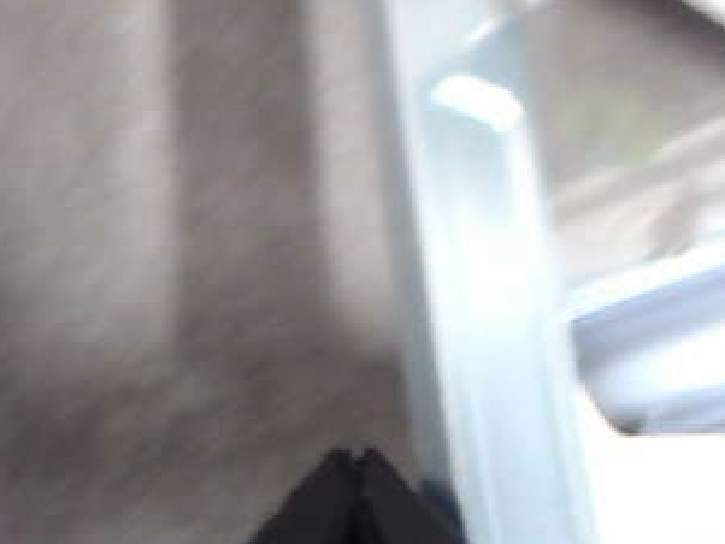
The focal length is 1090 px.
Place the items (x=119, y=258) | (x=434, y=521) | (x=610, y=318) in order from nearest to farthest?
(x=434, y=521), (x=119, y=258), (x=610, y=318)

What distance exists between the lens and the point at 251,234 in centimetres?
18.5

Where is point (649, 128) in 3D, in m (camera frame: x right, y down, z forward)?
(0.066, -0.033, 0.252)

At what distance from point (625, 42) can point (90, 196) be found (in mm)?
145

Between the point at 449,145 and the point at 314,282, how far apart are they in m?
0.066

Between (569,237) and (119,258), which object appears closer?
(119,258)

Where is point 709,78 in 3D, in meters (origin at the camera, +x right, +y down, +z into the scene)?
(0.088, -0.049, 0.279)

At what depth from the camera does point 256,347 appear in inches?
7.10

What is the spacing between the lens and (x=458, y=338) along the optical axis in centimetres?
12.6

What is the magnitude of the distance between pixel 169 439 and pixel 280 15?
0.083m

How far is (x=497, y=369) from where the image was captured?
0.130 metres

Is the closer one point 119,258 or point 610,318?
point 119,258

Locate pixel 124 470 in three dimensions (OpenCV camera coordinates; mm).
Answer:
(-34, 29, 157)

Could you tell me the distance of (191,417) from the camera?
16.8 centimetres

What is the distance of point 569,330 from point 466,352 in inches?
3.11

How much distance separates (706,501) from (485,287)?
0.099 metres

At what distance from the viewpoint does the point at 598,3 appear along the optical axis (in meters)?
0.254

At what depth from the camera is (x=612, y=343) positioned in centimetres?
21.0

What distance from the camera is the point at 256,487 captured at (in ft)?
0.572

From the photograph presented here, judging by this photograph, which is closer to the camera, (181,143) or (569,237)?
(181,143)

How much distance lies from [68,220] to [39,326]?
0.055 ft

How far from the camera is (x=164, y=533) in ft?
0.524

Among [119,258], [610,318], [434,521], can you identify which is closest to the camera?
[434,521]
